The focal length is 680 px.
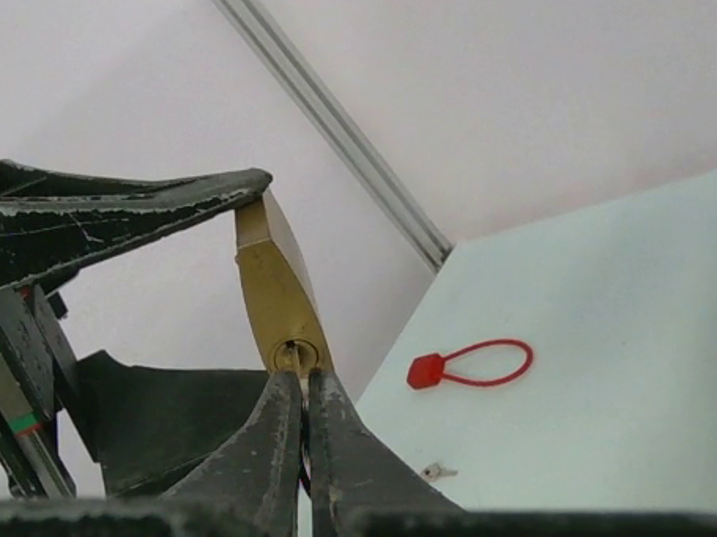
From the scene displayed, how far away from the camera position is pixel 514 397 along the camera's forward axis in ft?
1.952

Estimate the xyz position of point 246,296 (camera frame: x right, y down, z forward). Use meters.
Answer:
(-0.028, 0.007, 0.169)

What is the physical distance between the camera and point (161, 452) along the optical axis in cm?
20.2

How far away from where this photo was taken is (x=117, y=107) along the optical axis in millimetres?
716

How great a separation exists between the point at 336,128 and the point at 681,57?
15.72 inches

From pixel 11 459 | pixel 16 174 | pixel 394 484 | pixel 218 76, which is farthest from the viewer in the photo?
pixel 218 76

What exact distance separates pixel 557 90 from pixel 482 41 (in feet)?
0.296

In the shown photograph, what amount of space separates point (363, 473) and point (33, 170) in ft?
0.589

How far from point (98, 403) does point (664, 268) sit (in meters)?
0.517

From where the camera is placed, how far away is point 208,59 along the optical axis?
2.624 ft

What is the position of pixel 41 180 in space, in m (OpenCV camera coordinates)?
(-0.103, -0.029, 0.214)

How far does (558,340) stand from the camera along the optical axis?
2.035 ft

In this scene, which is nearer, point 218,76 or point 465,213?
point 218,76

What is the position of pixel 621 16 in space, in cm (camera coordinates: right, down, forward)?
(23.3, -22.4, 63.4)

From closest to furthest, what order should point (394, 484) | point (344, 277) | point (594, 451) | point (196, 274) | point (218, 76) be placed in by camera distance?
point (394, 484) → point (594, 451) → point (196, 274) → point (218, 76) → point (344, 277)

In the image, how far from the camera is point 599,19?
2.114 ft

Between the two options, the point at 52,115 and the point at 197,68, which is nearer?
the point at 52,115

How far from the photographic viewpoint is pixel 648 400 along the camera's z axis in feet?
1.636

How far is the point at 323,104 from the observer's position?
2.838 feet

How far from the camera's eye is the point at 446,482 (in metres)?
0.565

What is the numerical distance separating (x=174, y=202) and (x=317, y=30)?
2.251 ft

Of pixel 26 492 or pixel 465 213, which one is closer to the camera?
pixel 26 492

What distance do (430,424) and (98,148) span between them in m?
0.438
